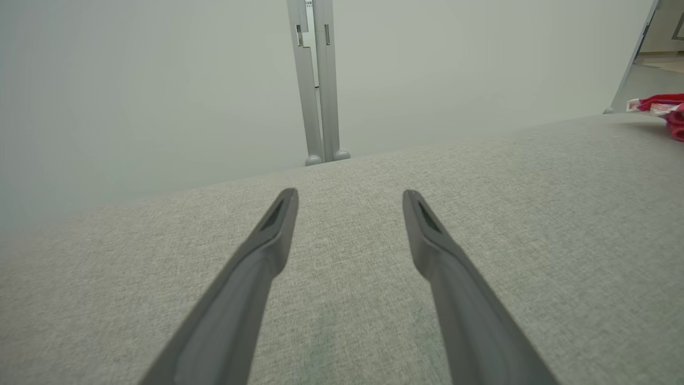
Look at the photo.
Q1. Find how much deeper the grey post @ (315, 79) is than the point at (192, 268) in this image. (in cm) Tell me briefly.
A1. 36.2 cm, approximately.

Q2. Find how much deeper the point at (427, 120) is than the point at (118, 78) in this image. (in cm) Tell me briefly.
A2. 22.3 cm, approximately.

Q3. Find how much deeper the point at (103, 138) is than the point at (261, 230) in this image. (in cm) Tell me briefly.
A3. 38.2 cm, approximately.

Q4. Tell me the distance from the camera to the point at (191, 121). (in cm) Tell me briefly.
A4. Approximately 49.7 cm.

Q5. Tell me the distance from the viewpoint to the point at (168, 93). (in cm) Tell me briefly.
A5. Roughly 46.3 cm.

